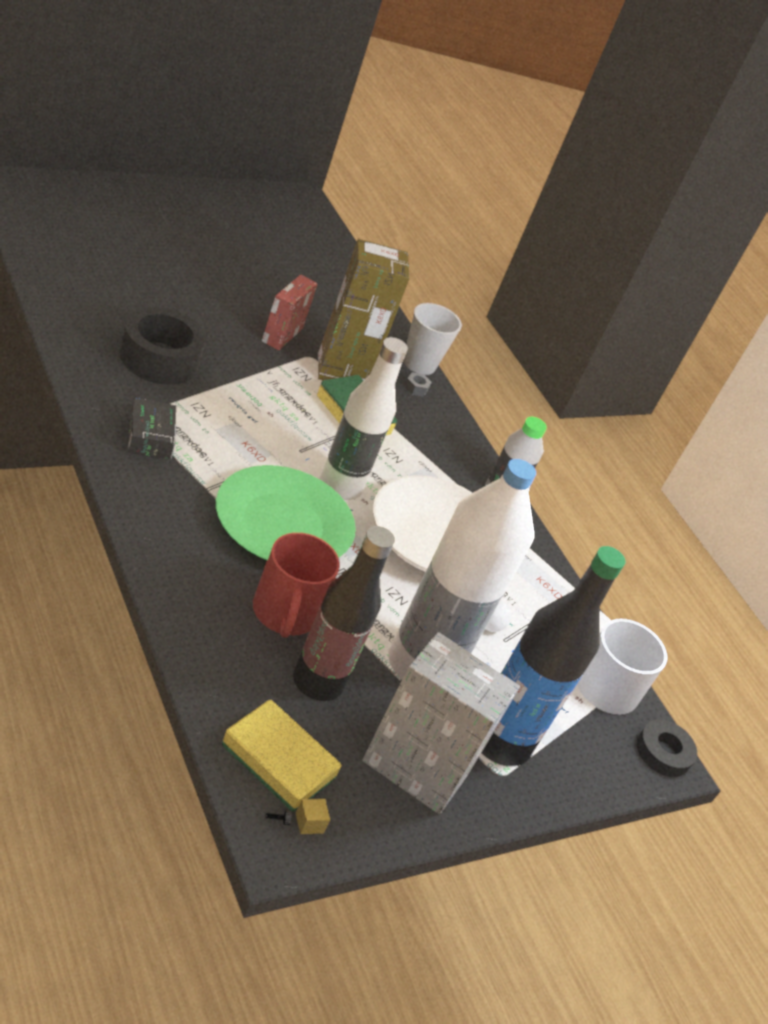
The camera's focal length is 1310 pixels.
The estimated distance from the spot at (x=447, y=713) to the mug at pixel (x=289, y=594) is 0.25 metres.
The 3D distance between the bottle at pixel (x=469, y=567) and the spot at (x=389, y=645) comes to 0.21 metres.
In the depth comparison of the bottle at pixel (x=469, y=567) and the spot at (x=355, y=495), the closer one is the bottle at pixel (x=469, y=567).
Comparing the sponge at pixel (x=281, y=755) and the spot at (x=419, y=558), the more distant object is the spot at (x=419, y=558).
